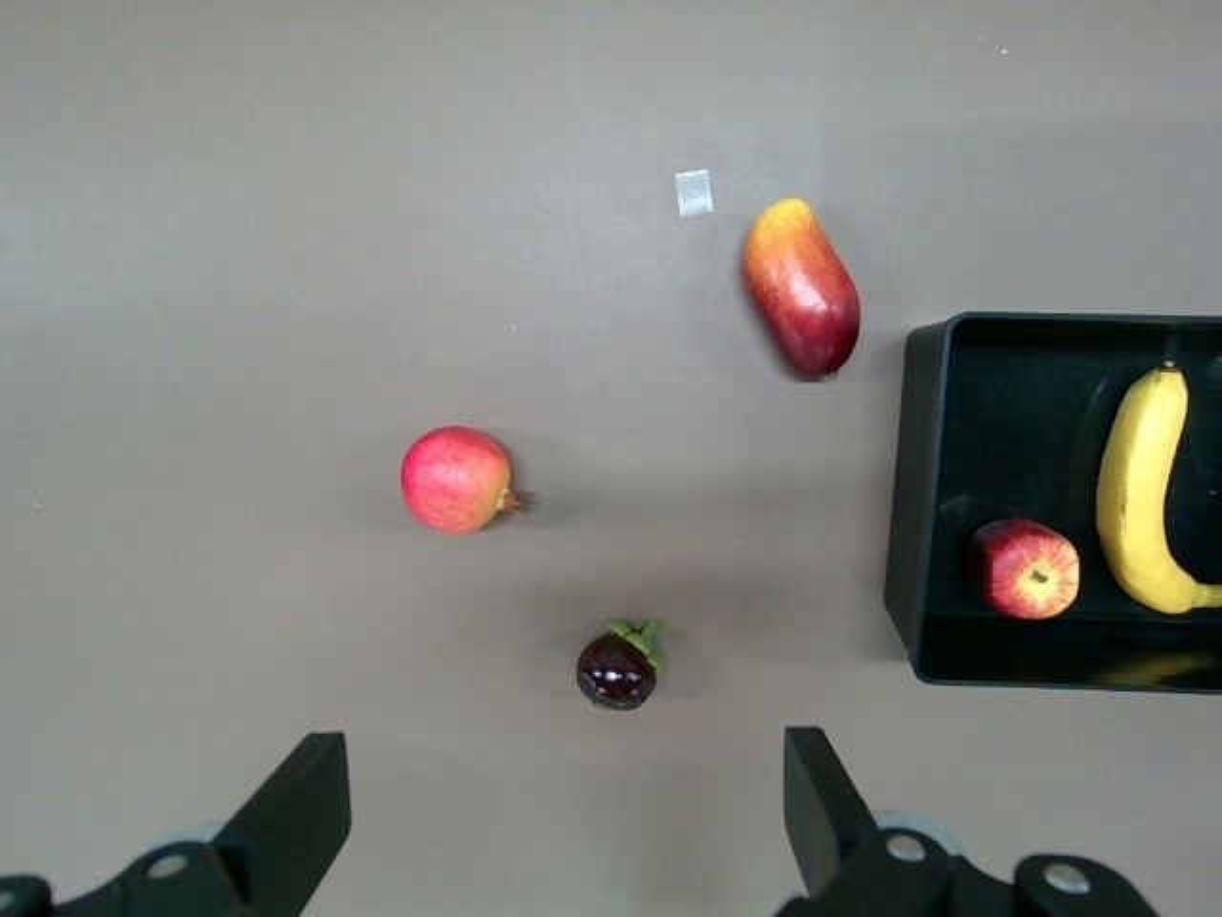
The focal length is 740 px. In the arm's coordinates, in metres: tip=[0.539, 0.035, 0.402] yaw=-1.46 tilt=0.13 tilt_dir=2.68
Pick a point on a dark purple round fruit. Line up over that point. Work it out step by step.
Dark purple round fruit: at (617, 663)
Spot straight below the gripper: (641, 443)
Error right in the picture ≈ -0.017 m
Error up in the picture ≈ -0.156 m
Picture right, in the arm's axes = (cos(yaw), sin(yaw)) = (cos(-1.46), sin(-1.46)) = (0.111, -0.994)
Picture up, in the arm's axes = (-sin(yaw), cos(yaw)) = (0.994, 0.111)
Move = error right × picture right + error up × picture up = -0.017 × (0.111, -0.994) + (-0.156) × (0.994, 0.111) = (-0.157, 0.000) m
Target = tip + move = (0.539, 0.035) + (-0.157, 0.000) = (0.382, 0.035) m
Length of the move = √((-0.157)² + 0.000²) = 0.157 m
Lined up to begin with (within 0.02 m)? 0.157 ≥ 0.02, so no
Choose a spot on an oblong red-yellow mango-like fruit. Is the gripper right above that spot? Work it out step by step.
Oblong red-yellow mango-like fruit: at (799, 285)
Spot straight below the gripper: (641, 443)
Error right in the picture ≈ 0.106 m
Error up in the picture ≈ 0.112 m
Picture right, in the arm's axes = (cos(yaw), sin(yaw)) = (cos(-1.46), sin(-1.46)) = (0.111, -0.994)
Picture up, in the arm's axes = (-sin(yaw), cos(yaw)) = (0.994, 0.111)
Move = error right × picture right + error up × picture up = 0.106 × (0.111, -0.994) + 0.112 × (0.994, 0.111) = (0.123, -0.093) m
Target = tip + move = (0.539, 0.035) + (0.123, -0.093) = (0.662, -0.058) m
Length of the move = √(0.123² + (-0.093)²) = 0.154 m
Lined up (within 0.02 m)? 0.154 ≥ 0.02, so no
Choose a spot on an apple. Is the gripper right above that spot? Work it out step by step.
Apple: at (1020, 562)
Spot straight below the gripper: (641, 443)
Error right in the picture ≈ 0.260 m
Error up in the picture ≈ -0.074 m
Picture right, in the arm's axes = (cos(yaw), sin(yaw)) = (cos(-1.46), sin(-1.46)) = (0.111, -0.994)
Picture up, in the arm's axes = (-sin(yaw), cos(yaw)) = (0.994, 0.111)
Move = error right × picture right + error up × picture up = 0.260 × (0.111, -0.994) + (-0.074) × (0.994, 0.111) = (-0.045, -0.267) m
Target = tip + move = (0.539, 0.035) + (-0.045, -0.267) = (0.494, -0.232) m
Length of the move = √((-0.045)² + (-0.267)²) = 0.271 m
Lined up (within 0.02 m)? 0.271 ≥ 0.02, so no
